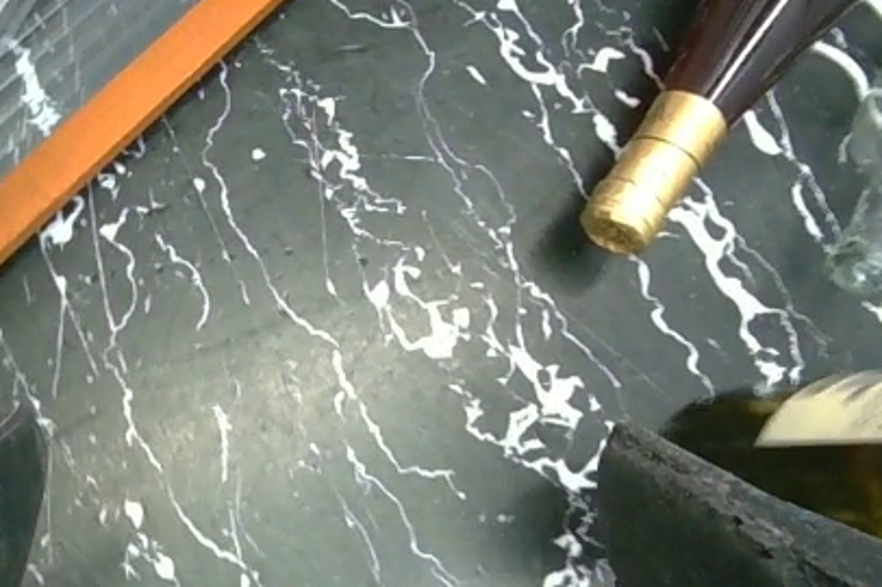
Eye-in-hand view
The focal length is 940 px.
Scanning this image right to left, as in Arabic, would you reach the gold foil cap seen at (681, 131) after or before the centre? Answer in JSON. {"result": "before"}
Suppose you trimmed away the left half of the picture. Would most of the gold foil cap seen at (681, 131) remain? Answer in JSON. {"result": "yes"}
